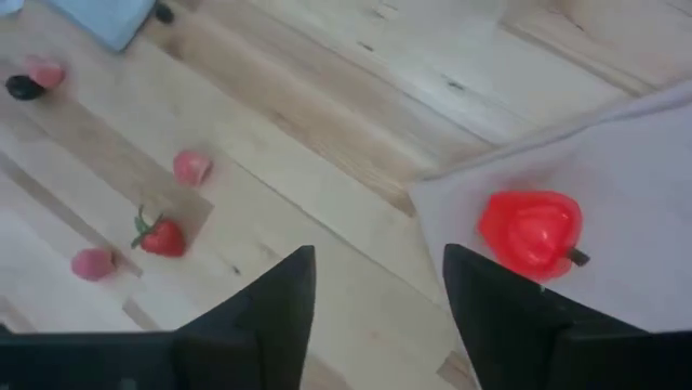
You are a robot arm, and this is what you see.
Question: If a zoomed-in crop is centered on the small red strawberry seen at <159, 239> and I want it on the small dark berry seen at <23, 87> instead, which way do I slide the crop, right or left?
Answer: Left

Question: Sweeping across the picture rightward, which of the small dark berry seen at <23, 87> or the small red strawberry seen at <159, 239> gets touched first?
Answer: The small dark berry

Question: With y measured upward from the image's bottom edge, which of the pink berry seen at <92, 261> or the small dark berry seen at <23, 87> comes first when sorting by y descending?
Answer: The small dark berry

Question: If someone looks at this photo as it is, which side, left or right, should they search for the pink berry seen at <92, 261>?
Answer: Left

